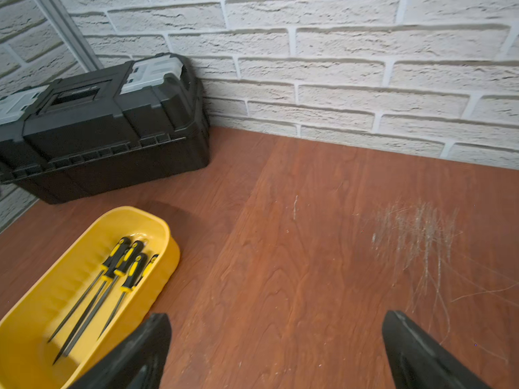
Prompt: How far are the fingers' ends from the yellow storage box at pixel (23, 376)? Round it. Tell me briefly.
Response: Close to 42 centimeters.

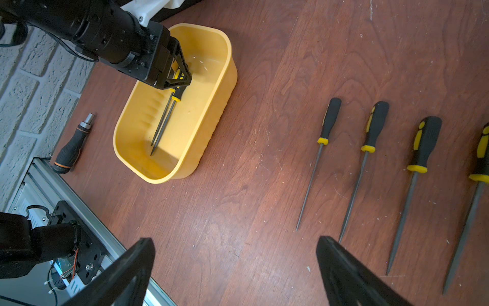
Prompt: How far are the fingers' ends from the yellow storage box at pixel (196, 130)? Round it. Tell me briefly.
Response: Close to 18 centimeters.

